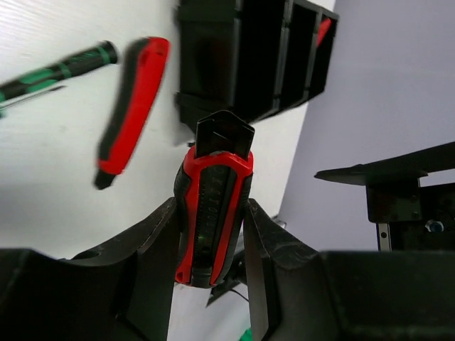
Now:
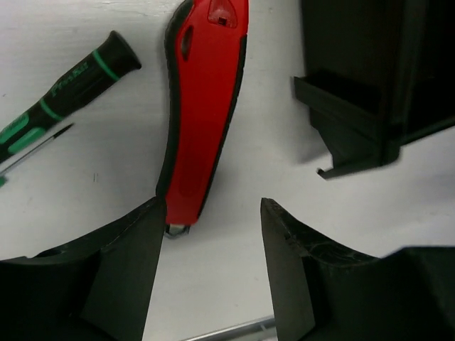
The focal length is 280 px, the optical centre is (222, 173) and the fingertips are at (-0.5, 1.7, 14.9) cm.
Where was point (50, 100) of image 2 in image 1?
[70, 65]
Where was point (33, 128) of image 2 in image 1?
[51, 79]
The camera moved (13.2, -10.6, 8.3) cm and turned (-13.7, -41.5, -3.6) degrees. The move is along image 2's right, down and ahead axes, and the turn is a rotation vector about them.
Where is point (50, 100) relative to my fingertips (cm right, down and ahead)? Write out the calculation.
In image 1: (70, 65)
Lens distortion: small
With the camera's turn undone = (70, 65) rotated by (13.7, 41.5, 3.6) degrees = (292, -11)
Parallax in x = 292 - 50 = 242 px
Pixels from centre = 292 - 222 = 70 px
Depth = (focal length * move right - pixels from centre * move ahead) / parallax = (280 * 13.2 - 70 * 8.3) / 242 = (3696 - 581) / 242 = 3115 / 242 = 12.9 cm
Right of the camera = (x - centre x) * depth / focal length = (50 - 222) * 12.9 / 280 = -7.9 cm
Down from the camera = (y - centre y) * depth / focal length = (100 - 173) * 12.9 / 280 = -3.4 cm
From the fingertips = (right, down, depth) - fingertips = (-7.9, -3.4, 12.9) - (-0.5, 1.7, 14.9) = (-7.4, -5.1, -2.0) cm
Between the fingers? no
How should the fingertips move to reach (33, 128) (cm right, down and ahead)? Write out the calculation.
In image 1: (51, 79)
Lens distortion: small
With the camera's turn undone = (51, 79) rotated by (13.7, 41.5, 3.6) degrees = (275, 10)
Parallax in x = 275 - 33 = 242 px
Pixels from centre = 275 - 222 = 53 px
Depth = (focal length * move right - pixels from centre * move ahead) / parallax = (280 * 13.2 - 53 * 8.3) / 242 = (3696 - 439.9) / 242 = 3256.1 / 242 = 13.5 cm
Right of the camera = (x - centre x) * depth / focal length = (33 - 222) * 13.5 / 280 = -9.1 cm
Down from the camera = (y - centre y) * depth / focal length = (128 - 173) * 13.5 / 280 = -2.2 cm
From the fingertips = (right, down, depth) - fingertips = (-9.1, -2.2, 13.5) - (-0.5, 1.7, 14.9) = (-8.6, -3.9, -1.4) cm
Between the fingers? no
